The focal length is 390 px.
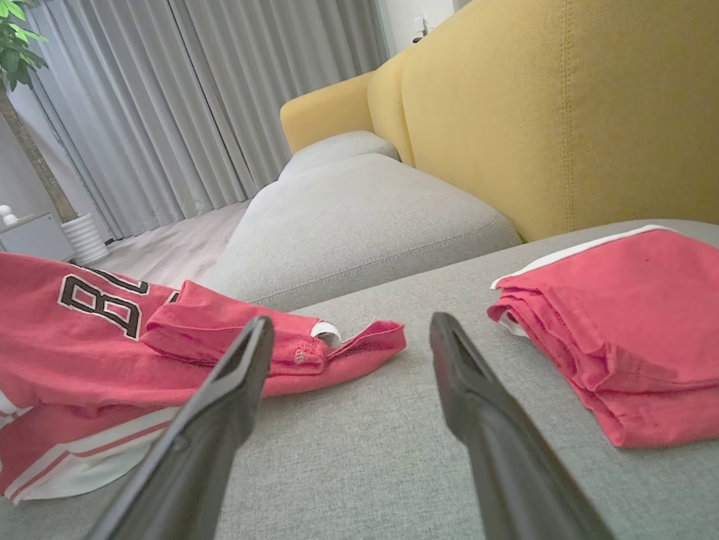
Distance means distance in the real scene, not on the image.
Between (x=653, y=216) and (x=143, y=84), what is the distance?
3.834 meters

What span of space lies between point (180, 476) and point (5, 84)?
376.6 centimetres

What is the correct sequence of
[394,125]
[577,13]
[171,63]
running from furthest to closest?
1. [171,63]
2. [394,125]
3. [577,13]

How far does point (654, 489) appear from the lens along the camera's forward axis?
0.528 ft

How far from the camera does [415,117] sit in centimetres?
131.6

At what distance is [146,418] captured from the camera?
0.251 m

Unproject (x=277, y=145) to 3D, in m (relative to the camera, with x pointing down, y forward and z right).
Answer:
(-1.120, 3.558, -0.748)

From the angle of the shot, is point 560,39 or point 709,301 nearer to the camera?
point 709,301

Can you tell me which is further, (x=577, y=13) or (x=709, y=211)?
(x=709, y=211)

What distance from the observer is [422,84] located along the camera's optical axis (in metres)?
1.119

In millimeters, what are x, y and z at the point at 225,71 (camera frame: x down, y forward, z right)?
(-1661, 3304, -1123)

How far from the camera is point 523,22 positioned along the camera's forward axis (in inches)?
20.66

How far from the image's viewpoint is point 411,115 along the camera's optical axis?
4.586ft

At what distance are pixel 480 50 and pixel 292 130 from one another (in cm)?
231.8

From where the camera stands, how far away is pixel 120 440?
24.7cm

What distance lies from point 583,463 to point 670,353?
7.1 centimetres

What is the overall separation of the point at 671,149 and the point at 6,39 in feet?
11.828

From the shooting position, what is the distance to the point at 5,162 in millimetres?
2700

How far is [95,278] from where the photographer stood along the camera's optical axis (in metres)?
0.289

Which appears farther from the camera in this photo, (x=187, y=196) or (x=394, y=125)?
(x=187, y=196)

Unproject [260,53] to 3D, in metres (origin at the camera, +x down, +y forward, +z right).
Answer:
(-1.789, 3.279, -0.822)

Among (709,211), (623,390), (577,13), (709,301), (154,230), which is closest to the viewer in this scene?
(623,390)

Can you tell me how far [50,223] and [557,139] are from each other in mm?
3117
